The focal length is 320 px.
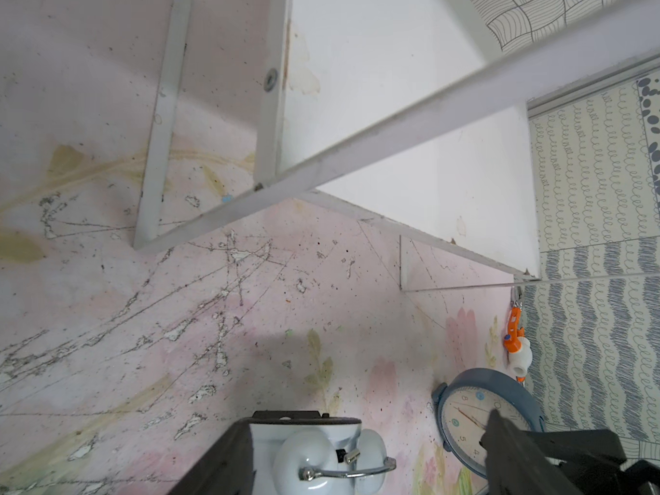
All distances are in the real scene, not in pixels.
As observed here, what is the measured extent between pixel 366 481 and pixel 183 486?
0.527 feet

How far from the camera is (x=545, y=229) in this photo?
712mm

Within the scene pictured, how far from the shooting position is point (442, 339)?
452 millimetres

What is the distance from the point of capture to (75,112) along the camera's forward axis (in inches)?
8.60

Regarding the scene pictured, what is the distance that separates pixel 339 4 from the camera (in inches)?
5.48

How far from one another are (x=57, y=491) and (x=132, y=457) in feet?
0.109

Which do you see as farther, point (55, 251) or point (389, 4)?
point (55, 251)

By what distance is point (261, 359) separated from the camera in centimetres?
27.1

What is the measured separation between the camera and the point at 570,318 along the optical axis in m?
0.645

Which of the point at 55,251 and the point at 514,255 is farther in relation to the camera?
the point at 514,255

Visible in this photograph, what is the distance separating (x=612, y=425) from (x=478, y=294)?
378 millimetres

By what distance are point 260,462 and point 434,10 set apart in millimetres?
278

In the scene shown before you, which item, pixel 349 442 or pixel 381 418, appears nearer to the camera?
pixel 349 442

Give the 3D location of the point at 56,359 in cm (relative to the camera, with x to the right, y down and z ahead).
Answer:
(-14.7, 5.7, 19.6)

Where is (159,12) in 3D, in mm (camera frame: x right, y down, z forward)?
(-122, -161, 259)

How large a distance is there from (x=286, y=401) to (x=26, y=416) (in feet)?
0.513

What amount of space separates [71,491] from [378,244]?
0.306 meters

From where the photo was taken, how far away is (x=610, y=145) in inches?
24.97

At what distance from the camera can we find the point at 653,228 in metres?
0.556

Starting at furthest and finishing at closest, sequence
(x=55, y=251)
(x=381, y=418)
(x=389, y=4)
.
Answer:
(x=381, y=418) > (x=55, y=251) > (x=389, y=4)

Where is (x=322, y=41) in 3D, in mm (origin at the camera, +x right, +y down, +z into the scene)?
(-2, -75, 129)

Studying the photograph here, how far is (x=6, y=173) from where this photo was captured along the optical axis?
19.5cm

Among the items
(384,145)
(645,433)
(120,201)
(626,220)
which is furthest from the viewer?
(626,220)
